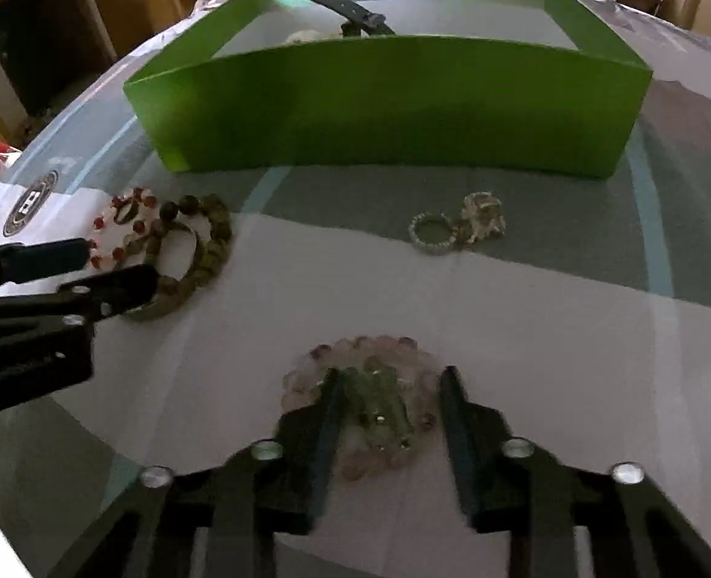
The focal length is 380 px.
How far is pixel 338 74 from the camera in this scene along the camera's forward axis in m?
0.150

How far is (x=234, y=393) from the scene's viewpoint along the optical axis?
13.9 centimetres

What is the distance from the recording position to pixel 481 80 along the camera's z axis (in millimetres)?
137

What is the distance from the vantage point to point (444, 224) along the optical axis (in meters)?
0.166

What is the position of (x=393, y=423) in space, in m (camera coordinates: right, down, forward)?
(0.012, 0.045, 0.121)

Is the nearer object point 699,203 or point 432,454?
point 432,454

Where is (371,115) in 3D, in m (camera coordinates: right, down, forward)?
(0.006, -0.082, 0.165)

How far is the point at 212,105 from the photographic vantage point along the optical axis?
17.2 centimetres

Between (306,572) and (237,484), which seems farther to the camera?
(306,572)

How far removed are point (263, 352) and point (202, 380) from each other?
2.9 centimetres

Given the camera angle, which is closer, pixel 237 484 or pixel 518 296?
pixel 237 484

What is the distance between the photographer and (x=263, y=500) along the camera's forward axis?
0.214 ft

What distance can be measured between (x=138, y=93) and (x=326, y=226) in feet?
0.446

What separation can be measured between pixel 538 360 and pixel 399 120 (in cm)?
12.2

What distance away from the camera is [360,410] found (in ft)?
0.408

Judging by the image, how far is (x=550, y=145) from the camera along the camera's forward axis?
15.9cm

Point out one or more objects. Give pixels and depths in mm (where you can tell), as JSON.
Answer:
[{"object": "knotted trinket", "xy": [484, 217], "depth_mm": 160}, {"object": "green box", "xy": [398, 107], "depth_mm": 157}, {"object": "pink bead bracelet", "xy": [374, 345]}, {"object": "small pale bead ring", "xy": [432, 232]}, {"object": "black strap", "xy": [349, 12], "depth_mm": 150}]

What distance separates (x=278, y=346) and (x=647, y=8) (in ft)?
9.015
